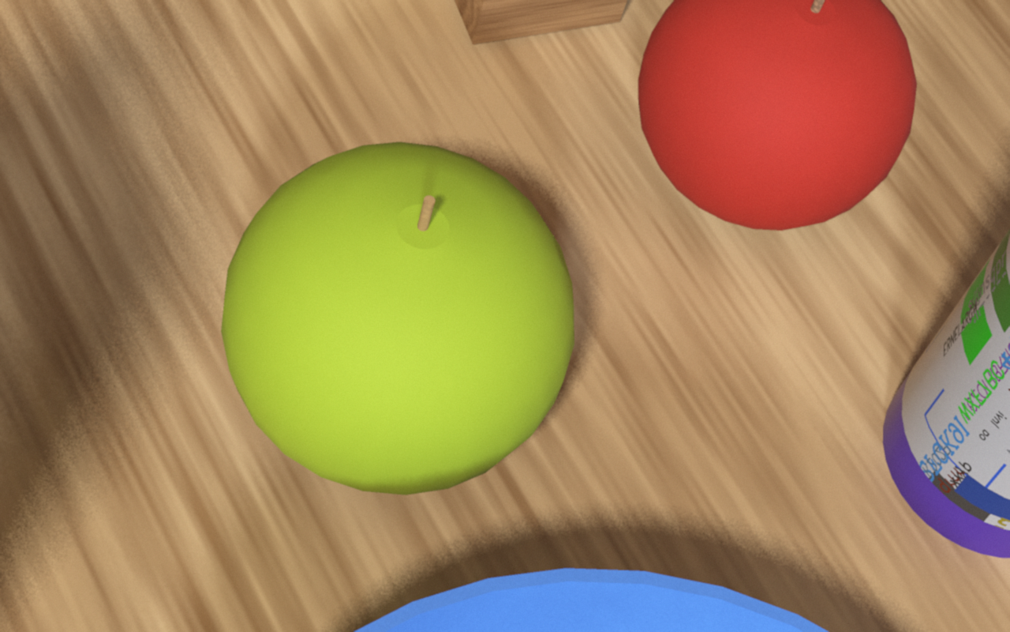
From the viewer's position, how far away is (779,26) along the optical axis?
1.644 feet

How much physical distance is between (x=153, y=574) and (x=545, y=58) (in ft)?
0.649

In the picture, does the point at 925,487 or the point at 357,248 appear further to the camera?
the point at 925,487

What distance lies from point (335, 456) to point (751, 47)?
0.153 meters

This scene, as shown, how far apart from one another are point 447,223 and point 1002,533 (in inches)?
6.69

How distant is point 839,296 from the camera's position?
1.786ft

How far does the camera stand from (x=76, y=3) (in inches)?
21.67

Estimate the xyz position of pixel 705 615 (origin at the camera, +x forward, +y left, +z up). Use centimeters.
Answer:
(41.8, -4.3, -6.4)

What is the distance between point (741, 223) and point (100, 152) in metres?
0.174

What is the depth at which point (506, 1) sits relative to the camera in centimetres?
55.5

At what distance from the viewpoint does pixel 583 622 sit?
16.56 inches

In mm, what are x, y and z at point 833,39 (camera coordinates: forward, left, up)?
(502, -84, 71)

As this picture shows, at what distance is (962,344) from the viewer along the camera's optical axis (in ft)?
1.553

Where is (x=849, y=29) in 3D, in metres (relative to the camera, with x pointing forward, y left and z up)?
(0.505, -0.089, 0.074)

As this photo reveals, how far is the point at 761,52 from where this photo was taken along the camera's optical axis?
0.499 meters

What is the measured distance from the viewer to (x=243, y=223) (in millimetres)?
521

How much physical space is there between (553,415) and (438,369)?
0.083m

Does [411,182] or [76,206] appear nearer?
[411,182]

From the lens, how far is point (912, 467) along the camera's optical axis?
505 millimetres

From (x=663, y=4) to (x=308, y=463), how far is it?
0.688 ft
